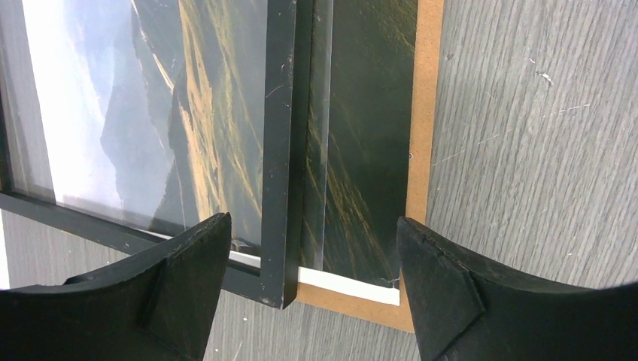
Give me the depth of the spot at (335, 123). (in millimeters)
209 mm.
Tell me how far into the scene the spot at (532, 43) sits, measured from the camera. (in millimeters)
162 mm.
What depth would a depth sensor at the camera report for the spot at (124, 60)? (in millimeters)
283 mm.
The spot at (308, 211) is further than the spot at (423, 142) by how much? (in millimeters)
40 mm.
how far the spot at (124, 60) from the spot at (538, 141)
(in millimeters)
319 mm.
